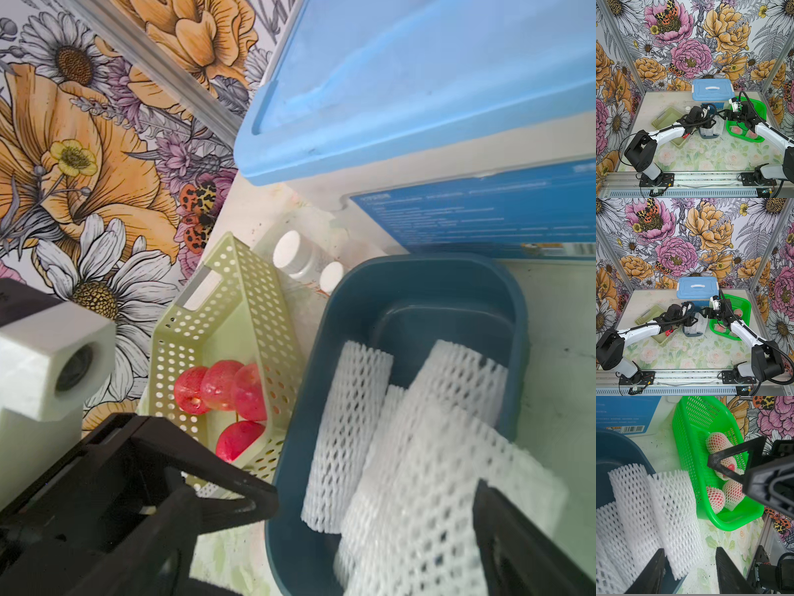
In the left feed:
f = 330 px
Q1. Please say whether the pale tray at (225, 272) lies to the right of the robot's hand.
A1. no

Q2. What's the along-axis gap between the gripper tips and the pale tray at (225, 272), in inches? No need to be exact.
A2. 16 in

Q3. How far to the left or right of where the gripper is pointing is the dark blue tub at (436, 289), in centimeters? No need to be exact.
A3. right by 8 cm

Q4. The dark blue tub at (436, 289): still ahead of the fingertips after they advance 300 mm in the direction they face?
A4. no

